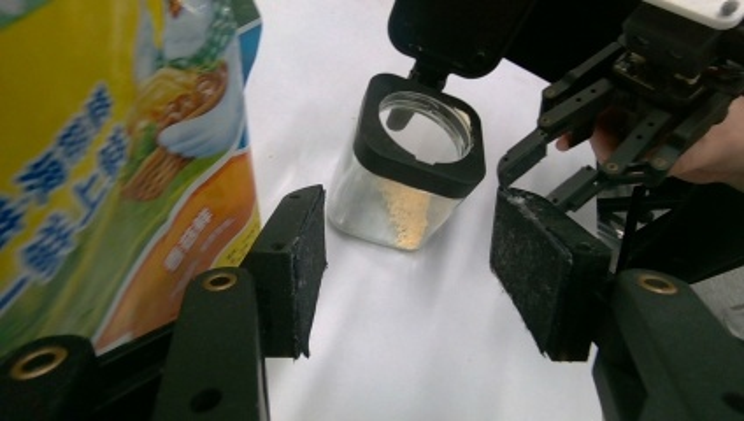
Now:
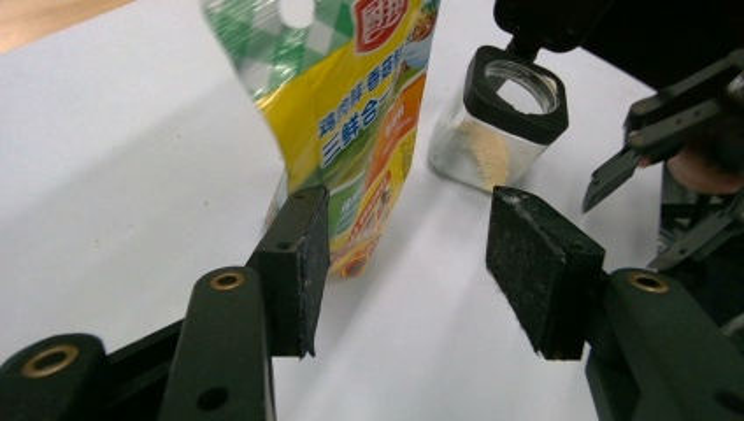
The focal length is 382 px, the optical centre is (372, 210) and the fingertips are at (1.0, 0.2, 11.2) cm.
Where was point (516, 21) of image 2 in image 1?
[418, 42]
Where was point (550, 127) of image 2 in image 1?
[462, 179]
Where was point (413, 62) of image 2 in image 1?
[197, 149]
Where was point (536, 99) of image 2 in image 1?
[448, 135]
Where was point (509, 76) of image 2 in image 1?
[416, 108]
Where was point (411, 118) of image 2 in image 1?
[234, 219]
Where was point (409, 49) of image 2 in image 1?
[179, 134]
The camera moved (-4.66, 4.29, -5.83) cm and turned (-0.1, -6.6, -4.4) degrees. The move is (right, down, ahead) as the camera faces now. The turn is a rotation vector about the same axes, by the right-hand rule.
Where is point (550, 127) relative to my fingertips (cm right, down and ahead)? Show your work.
Match in image 1: (462, 179)
Lens distortion: small
Without the rotation = (462, 179) rotated by (0.1, 6.6, 4.4) degrees = (512, 186)
Shift in y = 186 - 127 = 59 px
Pixels from centre = 186 - 210 = -24 px
Depth = (focal length * move down - pixels from centre * move ahead) / shift = (382 * 4.29 - (-24) * (-5.83)) / 59 = (1638.78 - 139.92) / 59 = 1498.86 / 59 = 25.4 cm
Right of the camera = (x - centre x) * depth / focal length = (550 - 372) * 25.4 / 382 = 11.8 cm
Down from the camera = (y - centre y) * depth / focal length = (127 - 210) * 25.4 / 382 = -5.5 cm
Offset = (right, down, depth) - fingertips = (11.8, -5.5, 25.4) - (1.0, 0.2, 11.2) = (10.8, -5.7, 14.2) cm
Between the fingers? no
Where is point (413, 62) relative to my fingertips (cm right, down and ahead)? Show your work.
Match in image 1: (197, 149)
Lens distortion: small
Without the rotation = (197, 149) rotated by (0.1, 6.6, 4.4) degrees = (253, 140)
Shift in x = 253 - 413 = -160 px
Pixels from centre = 253 - 372 = -119 px
Depth = (focal length * move right - pixels from centre * move ahead) / shift = (382 * (-4.66) - (-119) * (-5.83)) / (-160) = (-1780.12 - 693.77) / (-160) = -2473.89 / (-160) = 15.5 cm
Right of the camera = (x - centre x) * depth / focal length = (413 - 372) * 15.5 / 382 = 1.7 cm
Down from the camera = (y - centre y) * depth / focal length = (62 - 210) * 15.5 / 382 = -6.0 cm
Offset = (right, down, depth) - fingertips = (1.7, -6.0, 15.5) - (1.0, 0.2, 11.2) = (0.7, -6.2, 4.3) cm
Between the fingers? no
